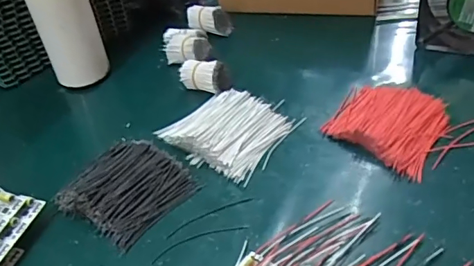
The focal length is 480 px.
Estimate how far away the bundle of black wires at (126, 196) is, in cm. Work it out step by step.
Endpoints: (54, 202), (199, 186)
True size ~ 12.9 cm
Size in pixels = sqrt((199 - 54)**2 + (202 - 186)**2) = 146 px
Depth = focal length * true size / size in pixels = 480 * 12.9 / 146 = 42.4 cm
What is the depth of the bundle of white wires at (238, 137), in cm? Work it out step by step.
Endpoints: (169, 124), (245, 186)
True size ~ 9.6 cm
Size in pixels = sqrt((245 - 169)**2 + (186 - 124)**2) = 98 px
Depth = focal length * true size / size in pixels = 480 * 9.6 / 98 = 47.0 cm
